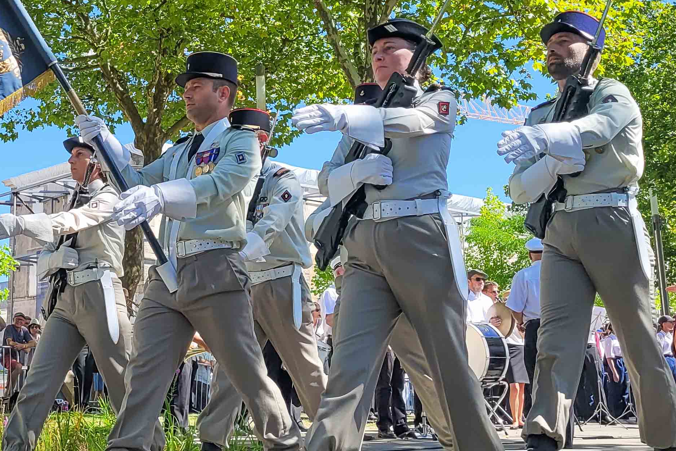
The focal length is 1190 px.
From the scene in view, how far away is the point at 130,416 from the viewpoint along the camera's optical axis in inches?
226

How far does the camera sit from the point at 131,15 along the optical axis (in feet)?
65.2

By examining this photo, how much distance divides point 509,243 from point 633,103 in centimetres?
6323

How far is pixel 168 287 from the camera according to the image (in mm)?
6032

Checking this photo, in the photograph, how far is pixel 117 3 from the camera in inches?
746

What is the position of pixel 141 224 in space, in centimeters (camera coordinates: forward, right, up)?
(569, -95, 0)

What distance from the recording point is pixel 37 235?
6644 mm

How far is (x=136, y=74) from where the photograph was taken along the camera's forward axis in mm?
22088

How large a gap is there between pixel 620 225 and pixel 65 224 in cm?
291

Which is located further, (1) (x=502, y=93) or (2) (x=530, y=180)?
(1) (x=502, y=93)

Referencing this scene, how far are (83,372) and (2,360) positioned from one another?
318 cm

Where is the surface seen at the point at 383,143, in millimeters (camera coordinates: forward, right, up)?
(5341, 205, 367)

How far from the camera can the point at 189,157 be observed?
6.33m

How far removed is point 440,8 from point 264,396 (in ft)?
7.38

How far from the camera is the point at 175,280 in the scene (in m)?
6.03

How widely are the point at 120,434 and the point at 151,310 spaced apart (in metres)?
0.68

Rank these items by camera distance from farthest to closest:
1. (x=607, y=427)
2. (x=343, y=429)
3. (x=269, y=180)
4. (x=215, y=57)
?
(x=607, y=427), (x=269, y=180), (x=215, y=57), (x=343, y=429)

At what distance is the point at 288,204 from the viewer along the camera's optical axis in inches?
317

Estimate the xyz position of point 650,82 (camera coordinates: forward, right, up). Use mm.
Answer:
(35709, 9287, 4262)

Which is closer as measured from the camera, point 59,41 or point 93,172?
point 93,172

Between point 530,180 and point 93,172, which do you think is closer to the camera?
point 530,180

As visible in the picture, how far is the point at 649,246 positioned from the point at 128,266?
16407 mm

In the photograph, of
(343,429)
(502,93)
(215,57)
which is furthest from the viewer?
(502,93)
